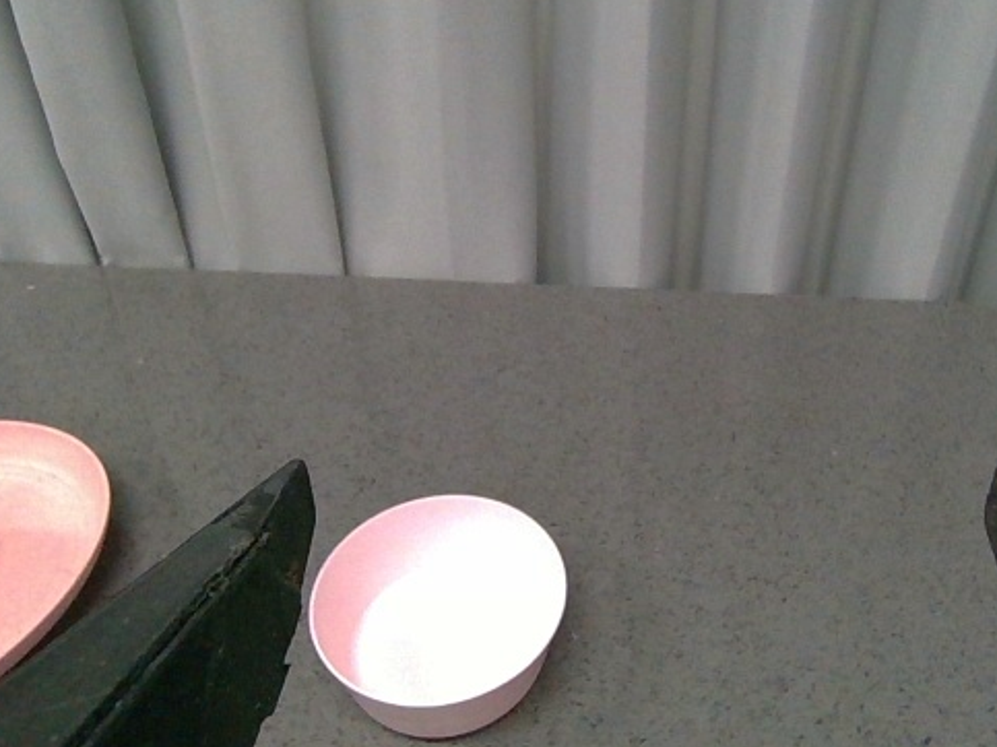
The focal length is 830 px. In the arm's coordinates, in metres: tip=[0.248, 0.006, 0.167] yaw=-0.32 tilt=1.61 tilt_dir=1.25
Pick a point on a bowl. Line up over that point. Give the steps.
Bowl: at (436, 611)
Spot straight below the gripper: below the image
Offset right in the image ~ -0.082 m
Offset up in the image ~ 0.227 m
Image right, in the arm's axes = (cos(yaw), sin(yaw)) = (cos(-0.32), sin(-0.32)) = (0.949, -0.315)
Image up, in the arm's axes = (-sin(yaw), cos(yaw)) = (0.315, 0.949)
Move = offset right * image right + offset up * image up = -0.082 * (0.949, -0.315) + 0.227 * (0.315, 0.949) = (-0.006, 0.241) m
Target = tip + move = (0.248, 0.006) + (-0.006, 0.241) = (0.242, 0.247) m
Length of the move = sqrt((-0.006)**2 + 0.241**2) = 0.241 m
Lined up before the move (within 0.02 m)? 0.241 >= 0.02, so no
